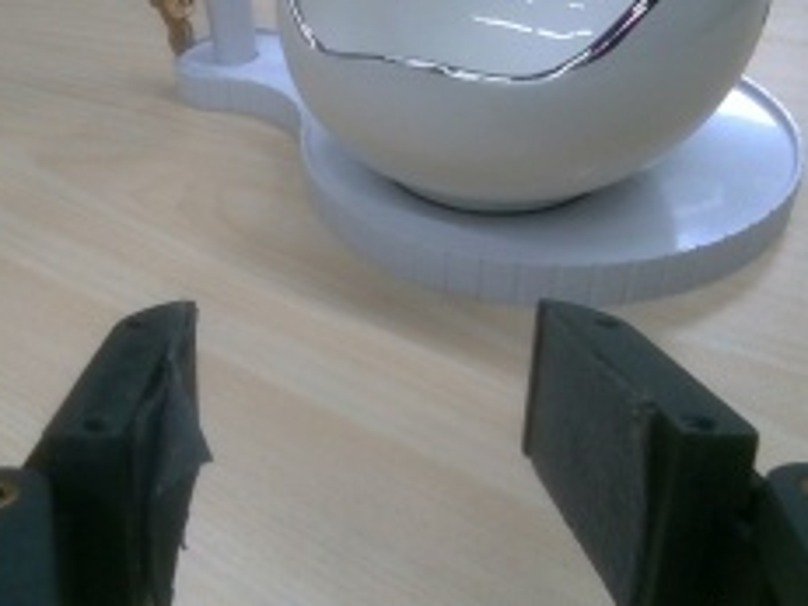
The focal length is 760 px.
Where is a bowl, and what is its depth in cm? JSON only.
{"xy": [522, 22], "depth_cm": 26.0}
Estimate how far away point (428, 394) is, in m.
0.20
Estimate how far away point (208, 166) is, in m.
0.30
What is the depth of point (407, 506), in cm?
17.4
